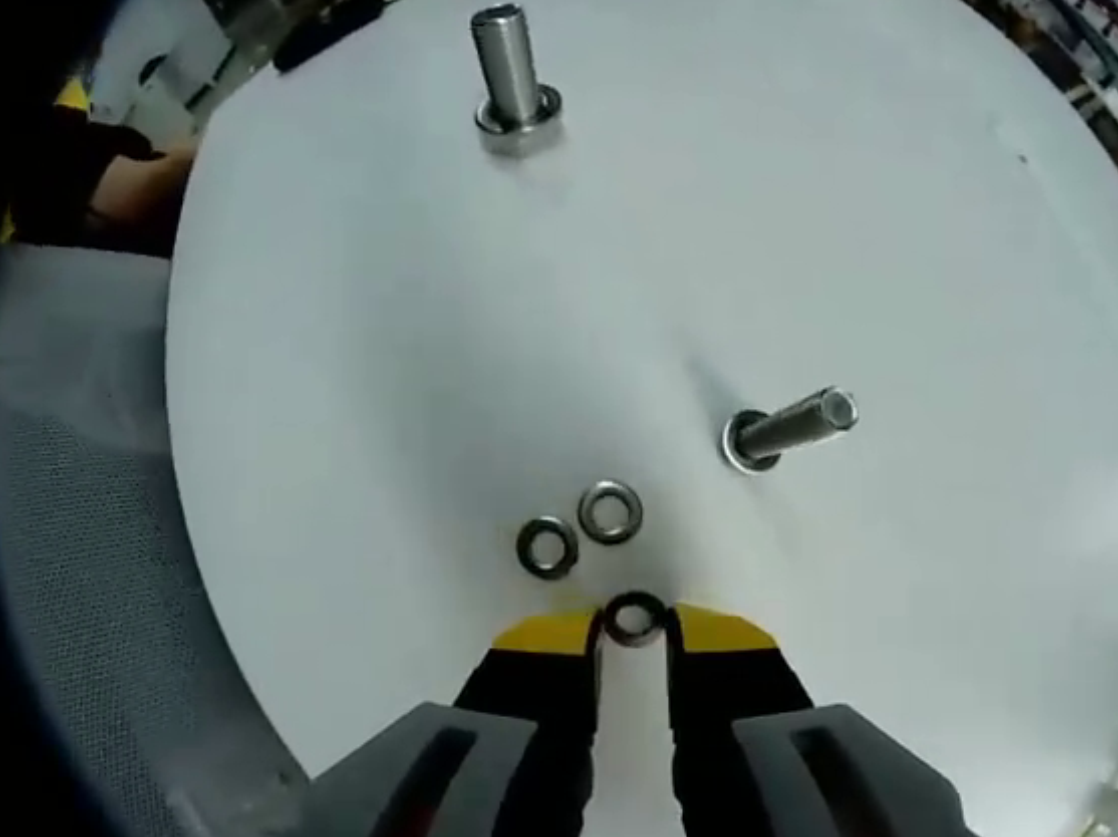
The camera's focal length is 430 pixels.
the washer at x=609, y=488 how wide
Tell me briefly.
The width across the washer at x=609, y=488 works out to 1.9cm.
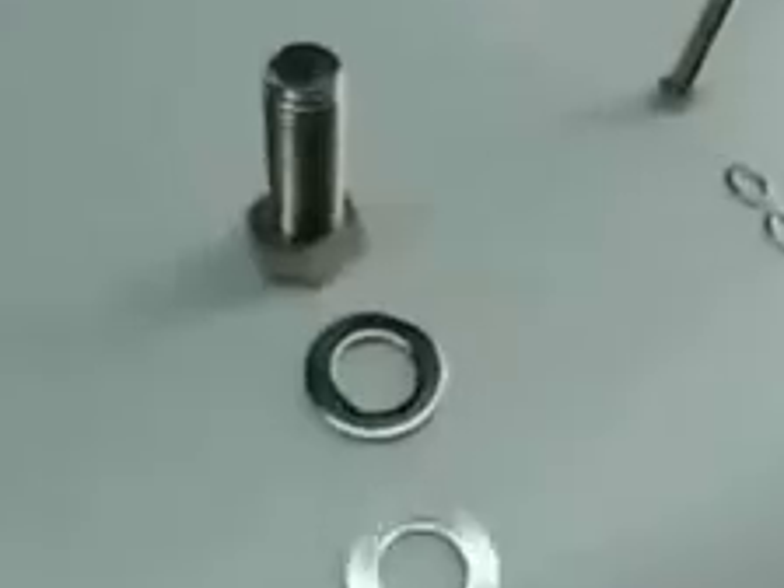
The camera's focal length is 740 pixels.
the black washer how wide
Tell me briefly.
The width across the black washer works out to 3.6cm.
